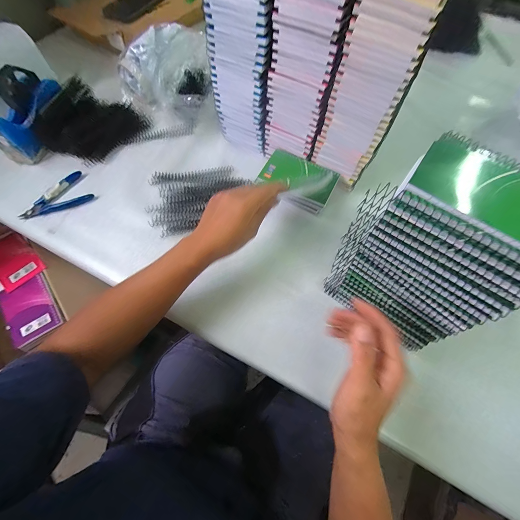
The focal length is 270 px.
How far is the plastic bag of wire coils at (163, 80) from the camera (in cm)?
55.9
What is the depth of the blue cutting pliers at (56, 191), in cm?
47.6
